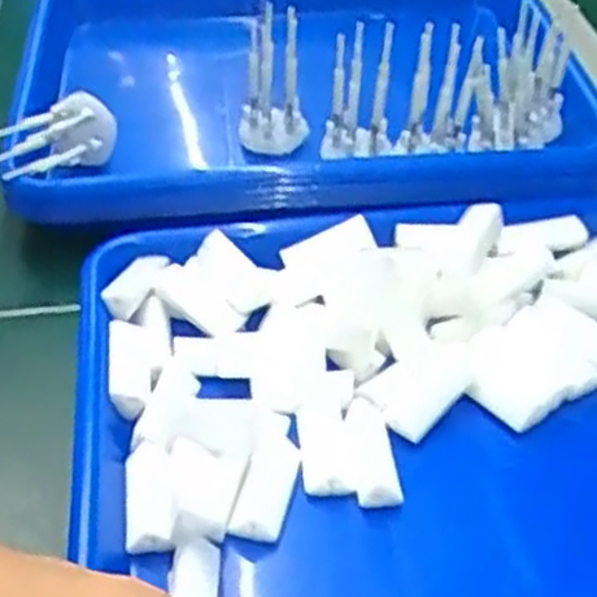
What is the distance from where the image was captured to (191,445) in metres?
0.378

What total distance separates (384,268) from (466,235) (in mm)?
67

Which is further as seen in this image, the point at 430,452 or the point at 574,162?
the point at 574,162

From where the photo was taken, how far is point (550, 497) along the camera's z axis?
0.376m

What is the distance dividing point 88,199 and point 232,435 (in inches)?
6.99

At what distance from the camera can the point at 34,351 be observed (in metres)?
0.464

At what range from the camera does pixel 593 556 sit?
349mm

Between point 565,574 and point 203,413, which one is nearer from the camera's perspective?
point 565,574

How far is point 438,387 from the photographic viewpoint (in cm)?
41.3

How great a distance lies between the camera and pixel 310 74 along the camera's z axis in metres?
0.678

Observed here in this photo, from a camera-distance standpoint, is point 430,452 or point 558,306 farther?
point 558,306

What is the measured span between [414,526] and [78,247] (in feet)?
0.766

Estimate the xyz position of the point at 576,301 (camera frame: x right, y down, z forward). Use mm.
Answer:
(131, 2, 451)

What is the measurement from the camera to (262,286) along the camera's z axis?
1.465 feet

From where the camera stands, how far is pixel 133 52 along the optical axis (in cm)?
64.2

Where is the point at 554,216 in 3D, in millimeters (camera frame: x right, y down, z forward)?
(131, -42, 493)

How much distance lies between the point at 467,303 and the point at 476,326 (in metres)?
0.012

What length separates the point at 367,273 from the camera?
436 mm

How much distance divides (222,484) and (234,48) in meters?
0.359

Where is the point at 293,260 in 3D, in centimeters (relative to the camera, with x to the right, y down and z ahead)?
(-0.2, -1.8, 45.9)

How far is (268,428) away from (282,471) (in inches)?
0.74

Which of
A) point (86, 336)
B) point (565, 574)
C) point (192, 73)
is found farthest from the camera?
point (192, 73)

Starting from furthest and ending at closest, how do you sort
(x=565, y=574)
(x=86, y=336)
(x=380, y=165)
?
(x=380, y=165) > (x=86, y=336) > (x=565, y=574)
